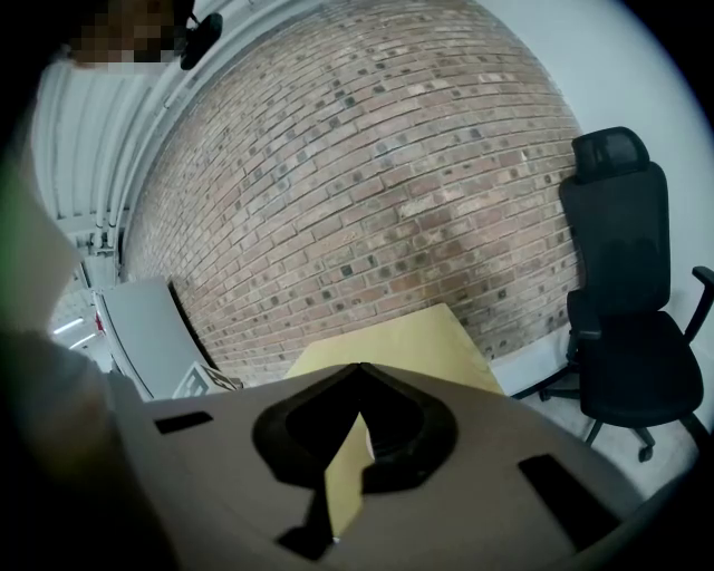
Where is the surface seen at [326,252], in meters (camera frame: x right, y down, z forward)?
(-0.121, -0.105, 0.622)

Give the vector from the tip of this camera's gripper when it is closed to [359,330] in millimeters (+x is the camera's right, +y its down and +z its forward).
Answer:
(13, 154, 562)

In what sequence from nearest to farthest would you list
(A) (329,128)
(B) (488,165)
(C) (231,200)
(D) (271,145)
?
1. (B) (488,165)
2. (A) (329,128)
3. (D) (271,145)
4. (C) (231,200)

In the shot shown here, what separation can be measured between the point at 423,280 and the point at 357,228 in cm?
30.2

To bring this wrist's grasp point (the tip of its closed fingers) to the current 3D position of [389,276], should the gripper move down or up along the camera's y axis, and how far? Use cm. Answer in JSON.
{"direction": "up", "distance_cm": 6.8}

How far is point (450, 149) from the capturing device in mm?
443

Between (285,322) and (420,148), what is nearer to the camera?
(420,148)

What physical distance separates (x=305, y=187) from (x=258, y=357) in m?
0.958

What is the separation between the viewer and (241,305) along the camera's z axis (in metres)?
0.783

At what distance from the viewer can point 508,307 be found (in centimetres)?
54.1

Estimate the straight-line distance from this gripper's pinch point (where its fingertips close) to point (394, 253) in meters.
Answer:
0.511

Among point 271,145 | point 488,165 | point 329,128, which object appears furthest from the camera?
point 271,145

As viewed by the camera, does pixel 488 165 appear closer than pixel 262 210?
Yes

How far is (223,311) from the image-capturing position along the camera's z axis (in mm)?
832

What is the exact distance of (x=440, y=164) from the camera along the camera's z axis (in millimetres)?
465

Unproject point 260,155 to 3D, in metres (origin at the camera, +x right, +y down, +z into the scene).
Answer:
(-0.416, -0.532, 0.557)

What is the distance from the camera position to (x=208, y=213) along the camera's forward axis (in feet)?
2.232

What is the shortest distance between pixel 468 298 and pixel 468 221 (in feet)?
0.926

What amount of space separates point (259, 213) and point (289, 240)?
19.2 cm

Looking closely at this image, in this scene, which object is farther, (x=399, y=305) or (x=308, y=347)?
(x=308, y=347)

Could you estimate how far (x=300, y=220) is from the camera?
605 millimetres

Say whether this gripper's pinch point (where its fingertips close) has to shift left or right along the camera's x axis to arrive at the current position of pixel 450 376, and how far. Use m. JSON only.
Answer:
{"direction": "right", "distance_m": 0.190}

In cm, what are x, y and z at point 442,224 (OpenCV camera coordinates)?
(28.6, -18.9, 52.0)

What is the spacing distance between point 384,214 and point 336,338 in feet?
1.727

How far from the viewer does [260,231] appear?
648 mm

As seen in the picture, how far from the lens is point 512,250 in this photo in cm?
48.6

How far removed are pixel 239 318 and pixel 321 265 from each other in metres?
0.616
